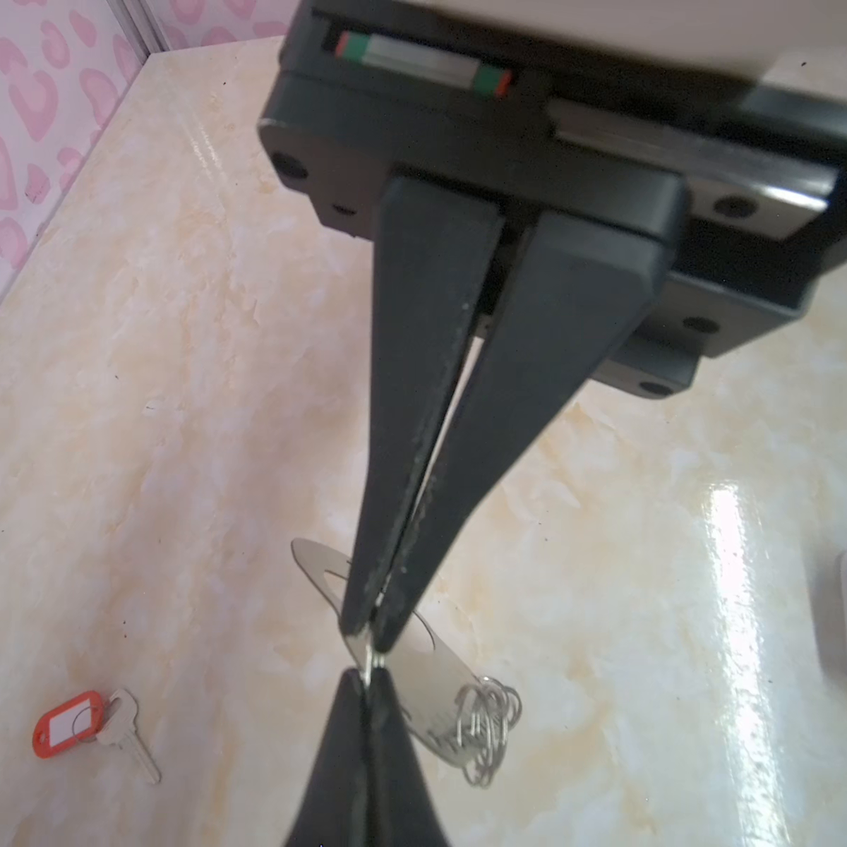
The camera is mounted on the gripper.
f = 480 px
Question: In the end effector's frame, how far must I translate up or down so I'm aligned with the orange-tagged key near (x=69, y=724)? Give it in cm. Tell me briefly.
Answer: Move 17.9 cm down.

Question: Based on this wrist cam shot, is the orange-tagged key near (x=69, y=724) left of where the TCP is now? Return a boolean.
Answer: True

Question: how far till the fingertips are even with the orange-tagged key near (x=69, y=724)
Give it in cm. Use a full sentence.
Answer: In the pointing direction, the distance still to close between the jaws and the orange-tagged key near (x=69, y=724) is 11.1 cm.

